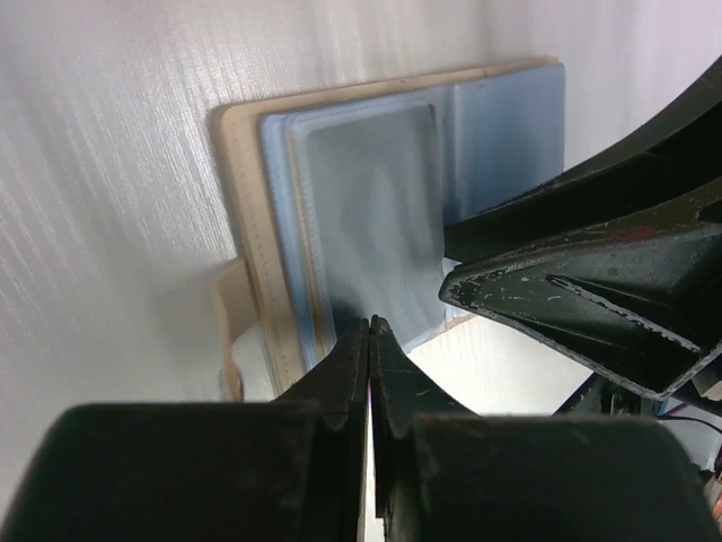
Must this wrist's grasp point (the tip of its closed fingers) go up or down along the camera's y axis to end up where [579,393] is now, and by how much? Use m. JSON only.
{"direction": "down", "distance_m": 0.068}

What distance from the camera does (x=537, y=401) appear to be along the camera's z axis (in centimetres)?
27.5

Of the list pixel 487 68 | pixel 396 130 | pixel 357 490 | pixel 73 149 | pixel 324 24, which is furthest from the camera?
pixel 487 68

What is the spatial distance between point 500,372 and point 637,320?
4.30 inches

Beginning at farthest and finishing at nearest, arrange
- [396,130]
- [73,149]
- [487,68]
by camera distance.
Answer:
[487,68] → [396,130] → [73,149]

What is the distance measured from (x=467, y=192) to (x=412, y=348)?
66 millimetres

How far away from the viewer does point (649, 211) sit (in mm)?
125

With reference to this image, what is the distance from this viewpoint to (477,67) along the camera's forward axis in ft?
0.546

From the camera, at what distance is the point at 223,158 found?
0.117 m

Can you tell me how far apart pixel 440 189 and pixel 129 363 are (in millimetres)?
117

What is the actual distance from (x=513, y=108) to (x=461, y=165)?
3.6cm

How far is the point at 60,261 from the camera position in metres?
0.101

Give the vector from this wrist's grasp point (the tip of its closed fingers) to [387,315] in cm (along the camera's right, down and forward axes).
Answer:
(0.7, -0.3, 1.3)

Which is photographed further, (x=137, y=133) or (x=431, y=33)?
(x=431, y=33)

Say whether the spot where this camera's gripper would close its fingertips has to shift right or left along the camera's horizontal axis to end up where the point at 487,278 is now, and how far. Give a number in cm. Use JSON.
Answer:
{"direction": "right", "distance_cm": 3.8}

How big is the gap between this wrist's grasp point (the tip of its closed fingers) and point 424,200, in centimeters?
5.1

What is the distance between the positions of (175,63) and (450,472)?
11.0cm

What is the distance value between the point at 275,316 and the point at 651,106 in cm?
26.3

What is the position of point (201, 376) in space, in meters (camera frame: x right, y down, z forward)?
(-0.049, 0.031, 0.130)

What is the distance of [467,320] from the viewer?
0.667ft

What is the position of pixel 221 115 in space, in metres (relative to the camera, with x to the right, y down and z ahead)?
(-0.038, -0.041, 0.114)

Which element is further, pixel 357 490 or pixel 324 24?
pixel 324 24

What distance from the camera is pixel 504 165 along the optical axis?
7.27 inches

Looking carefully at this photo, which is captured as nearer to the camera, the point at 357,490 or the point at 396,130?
the point at 357,490

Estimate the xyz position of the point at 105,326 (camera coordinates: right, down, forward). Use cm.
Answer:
(-6.6, 1.4, 11.0)

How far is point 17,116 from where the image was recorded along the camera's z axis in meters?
0.090

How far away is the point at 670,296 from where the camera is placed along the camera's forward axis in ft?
0.444
